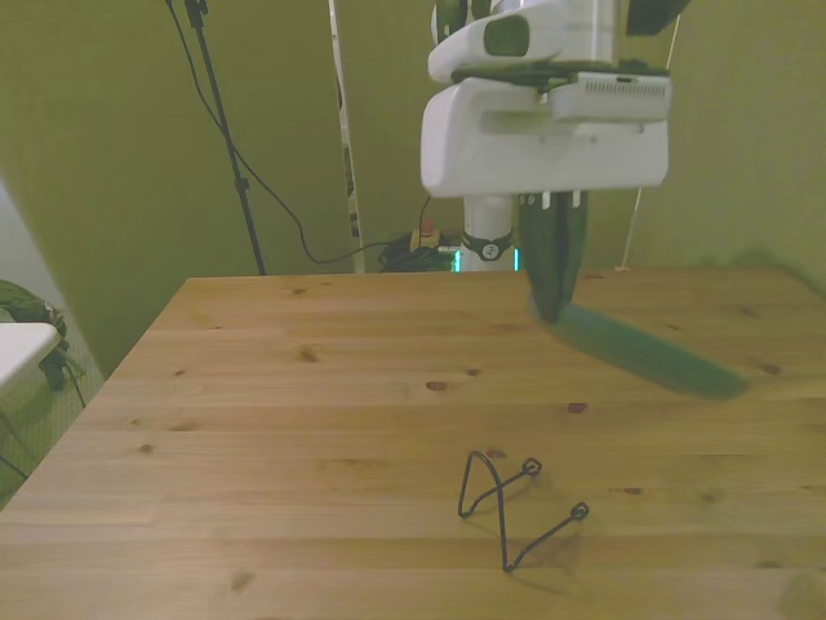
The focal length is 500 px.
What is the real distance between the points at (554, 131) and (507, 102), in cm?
4.3
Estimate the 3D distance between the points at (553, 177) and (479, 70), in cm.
9.0
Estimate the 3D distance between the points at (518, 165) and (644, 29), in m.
0.188
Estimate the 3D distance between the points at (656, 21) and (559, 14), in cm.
14.5
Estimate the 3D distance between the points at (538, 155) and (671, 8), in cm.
17.6
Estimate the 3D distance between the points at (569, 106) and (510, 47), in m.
0.066
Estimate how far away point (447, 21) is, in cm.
73.5
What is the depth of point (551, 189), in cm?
35.5
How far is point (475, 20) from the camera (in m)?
0.414
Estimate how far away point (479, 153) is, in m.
0.327
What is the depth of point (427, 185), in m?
0.329
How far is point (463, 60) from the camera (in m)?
0.300
